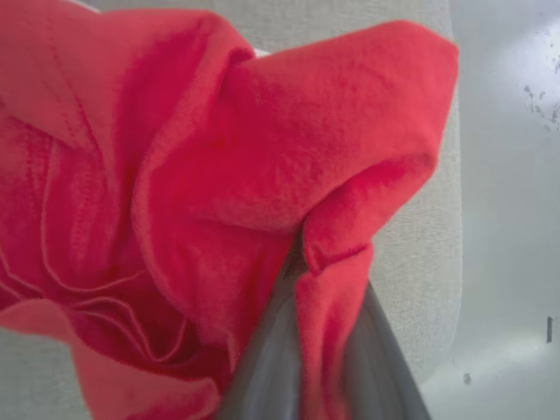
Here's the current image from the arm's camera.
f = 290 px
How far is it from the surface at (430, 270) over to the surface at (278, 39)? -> 18.0 cm
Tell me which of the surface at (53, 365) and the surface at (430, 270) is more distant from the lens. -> The surface at (430, 270) sits farther back.
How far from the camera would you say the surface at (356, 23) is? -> That's 17.6 cm.
